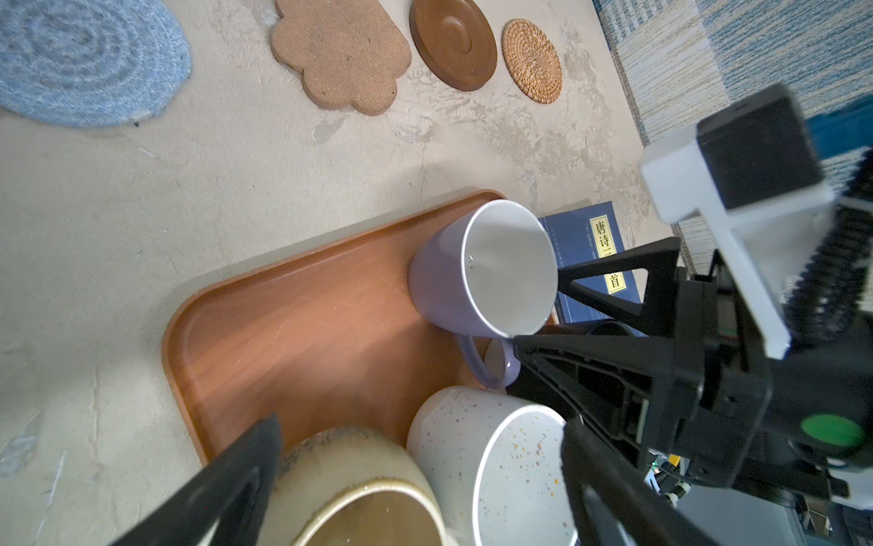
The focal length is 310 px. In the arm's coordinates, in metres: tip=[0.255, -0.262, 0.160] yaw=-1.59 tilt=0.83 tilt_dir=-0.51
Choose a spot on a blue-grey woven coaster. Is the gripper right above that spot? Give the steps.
Blue-grey woven coaster: pixel (95, 59)
Going straight down, the gripper lands at: (322, 387)
Gap right in the picture ≈ -0.147 m
Gap up in the picture ≈ 0.182 m
Picture right, in the arm's axes = (cos(yaw), sin(yaw)) = (cos(-1.59), sin(-1.59)) = (-0.019, -1.000)
Picture up, in the arm's axes = (-sin(yaw), cos(yaw)) = (1.000, -0.019)
Move = gap right × picture right + gap up × picture up = -0.147 × (-0.019, -1.000) + 0.182 × (1.000, -0.019) = (0.185, 0.144) m
New position = tip + move = (0.255, -0.262) + (0.185, 0.144) = (0.440, -0.118) m
Length of the move = √(0.185² + 0.144²) = 0.234 m
Lined up (within 0.02 m)? 0.234 ≥ 0.02, so no
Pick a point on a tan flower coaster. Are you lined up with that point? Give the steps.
Tan flower coaster: pixel (338, 40)
Going straight down, the gripper lands at: (322, 387)
Gap right in the picture ≈ -0.008 m, ignoring height (the point only appears right of the landing spot because of the viewpoint)
Gap up in the picture ≈ 0.263 m
Picture right, in the arm's axes = (cos(yaw), sin(yaw)) = (cos(-1.59), sin(-1.59)) = (-0.019, -1.000)
Picture up, in the arm's axes = (-sin(yaw), cos(yaw)) = (1.000, -0.019)
Move = gap right × picture right + gap up × picture up = -0.008 × (-0.019, -1.000) + 0.263 × (1.000, -0.019) = (0.263, 0.003) m
New position = tip + move = (0.255, -0.262) + (0.263, 0.003) = (0.518, -0.259) m
Length of the move = √(0.263² + 0.003²) = 0.263 m
Lined up (within 0.02 m)? 0.263 ≥ 0.02, so no
